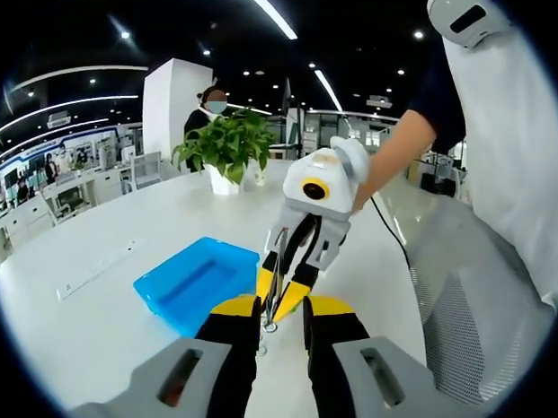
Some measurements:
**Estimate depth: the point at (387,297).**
9.6 in

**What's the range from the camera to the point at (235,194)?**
29.2 in

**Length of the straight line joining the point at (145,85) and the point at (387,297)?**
173.3 in

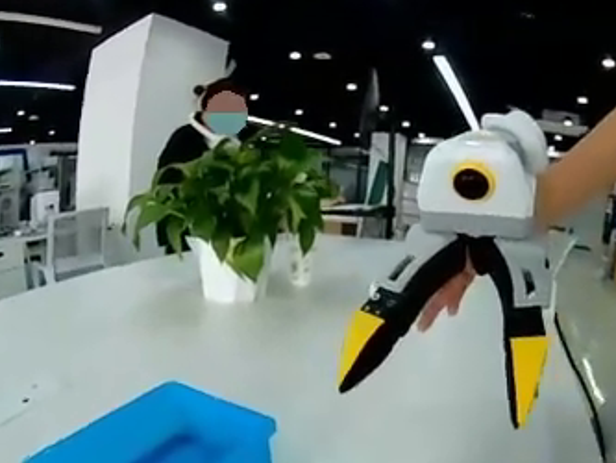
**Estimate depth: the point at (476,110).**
203.7 in

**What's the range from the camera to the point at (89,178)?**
127.5 in

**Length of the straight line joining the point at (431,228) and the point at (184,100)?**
140.2 in

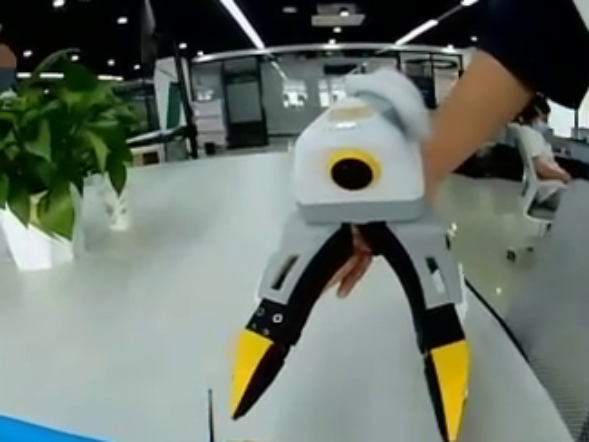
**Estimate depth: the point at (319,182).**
8.2 in

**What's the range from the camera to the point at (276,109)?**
222.1 in

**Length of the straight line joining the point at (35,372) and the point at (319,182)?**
11.8 in

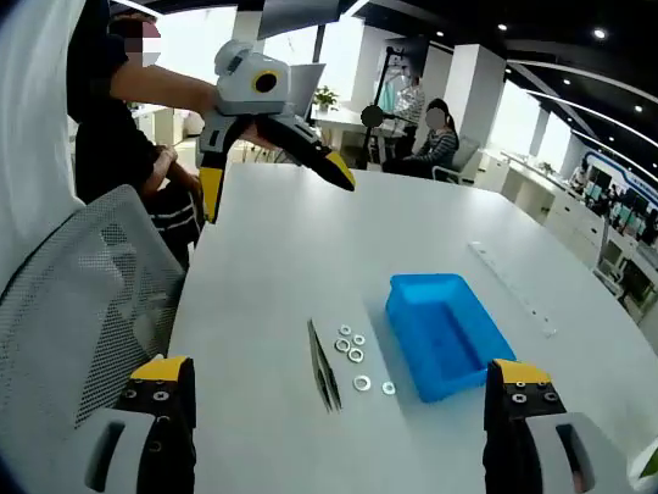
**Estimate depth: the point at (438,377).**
8.2 in

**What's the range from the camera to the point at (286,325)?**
11.8 in

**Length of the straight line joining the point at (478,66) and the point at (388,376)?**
179.0 in

